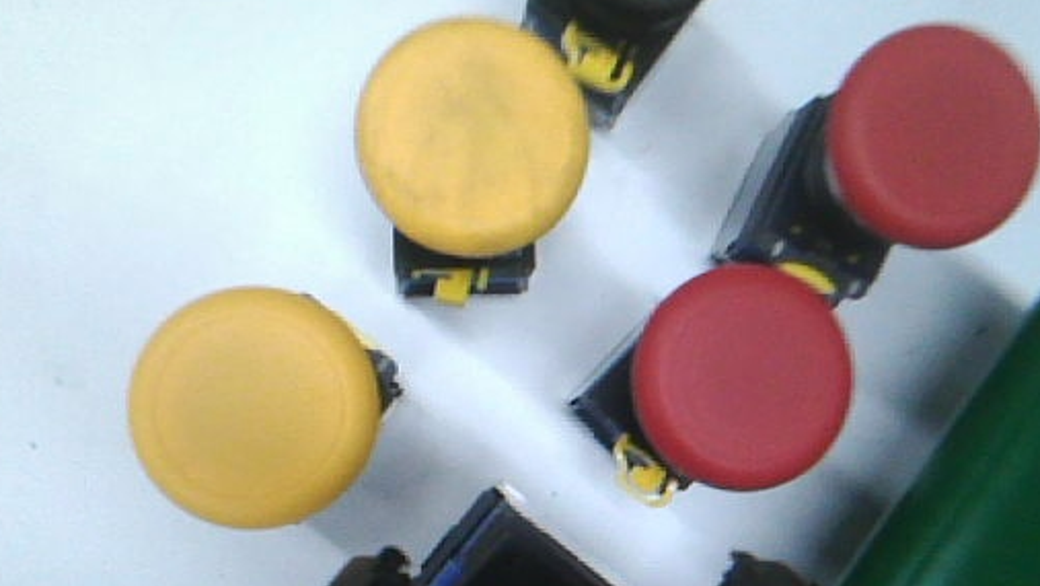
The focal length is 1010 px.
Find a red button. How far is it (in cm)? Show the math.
Pixel: (934, 132)
Edge pixels: (935, 25), (935, 247)
Apparent size = 247 − 25 = 222 px
True size ≈ 3.8 cm
Distance from the camera = focal length × true size / apparent size = 1010 × 3.8 / 222 = 17.3 cm
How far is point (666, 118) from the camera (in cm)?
24.6
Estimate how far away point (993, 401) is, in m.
0.187
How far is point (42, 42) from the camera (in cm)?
22.7
